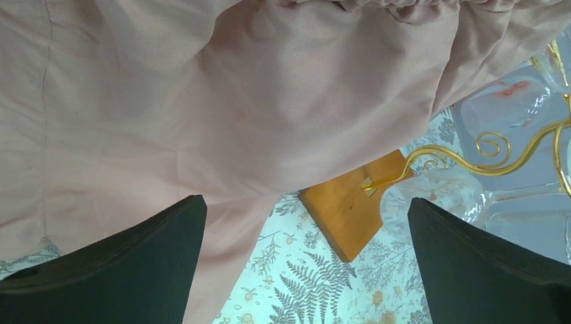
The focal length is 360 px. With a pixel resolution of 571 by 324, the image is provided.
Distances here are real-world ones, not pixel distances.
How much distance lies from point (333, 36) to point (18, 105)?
19.8 centimetres

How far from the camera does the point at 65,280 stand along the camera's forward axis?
0.071 m

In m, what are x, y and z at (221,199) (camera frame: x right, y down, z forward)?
(-0.066, 0.040, 0.390)

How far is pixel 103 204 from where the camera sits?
0.318 metres

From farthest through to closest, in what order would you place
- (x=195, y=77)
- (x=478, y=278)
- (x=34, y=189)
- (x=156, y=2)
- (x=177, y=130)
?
(x=34, y=189) → (x=177, y=130) → (x=195, y=77) → (x=156, y=2) → (x=478, y=278)

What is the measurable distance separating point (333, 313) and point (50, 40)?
45.0 centimetres

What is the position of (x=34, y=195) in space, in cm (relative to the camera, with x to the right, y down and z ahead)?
(-18.4, 2.4, 27.9)

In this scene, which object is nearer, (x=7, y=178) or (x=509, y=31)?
(x=509, y=31)

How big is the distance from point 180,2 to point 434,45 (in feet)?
0.338

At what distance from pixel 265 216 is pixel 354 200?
0.473 ft

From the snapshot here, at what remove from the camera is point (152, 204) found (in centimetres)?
35.6

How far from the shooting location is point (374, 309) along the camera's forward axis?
52.8 centimetres

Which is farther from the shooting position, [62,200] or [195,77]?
[62,200]

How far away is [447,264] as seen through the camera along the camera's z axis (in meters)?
0.105

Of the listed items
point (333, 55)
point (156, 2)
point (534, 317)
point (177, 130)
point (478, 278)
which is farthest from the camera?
point (177, 130)

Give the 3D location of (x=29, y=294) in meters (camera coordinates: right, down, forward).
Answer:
(-0.040, 0.021, 0.060)

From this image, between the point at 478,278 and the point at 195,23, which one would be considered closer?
the point at 478,278

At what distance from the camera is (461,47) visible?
0.549 feet

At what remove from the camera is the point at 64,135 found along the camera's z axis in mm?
254

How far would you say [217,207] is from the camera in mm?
406

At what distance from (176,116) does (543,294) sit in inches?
7.94

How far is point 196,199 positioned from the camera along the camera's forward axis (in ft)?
0.472

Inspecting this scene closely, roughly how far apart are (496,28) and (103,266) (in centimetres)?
17.1
